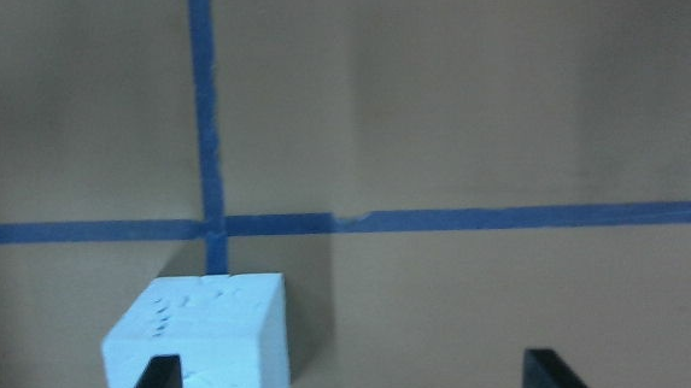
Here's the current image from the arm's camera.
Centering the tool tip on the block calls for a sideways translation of 4.4cm to the left.
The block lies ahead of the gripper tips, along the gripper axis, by 5.3cm.
